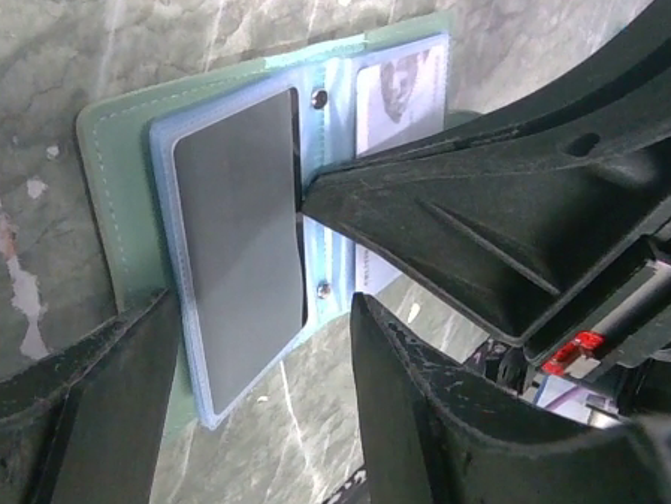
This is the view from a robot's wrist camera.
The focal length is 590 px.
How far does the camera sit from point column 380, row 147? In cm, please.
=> 20.8
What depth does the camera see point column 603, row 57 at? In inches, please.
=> 6.6
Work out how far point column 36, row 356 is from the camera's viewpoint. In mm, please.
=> 135
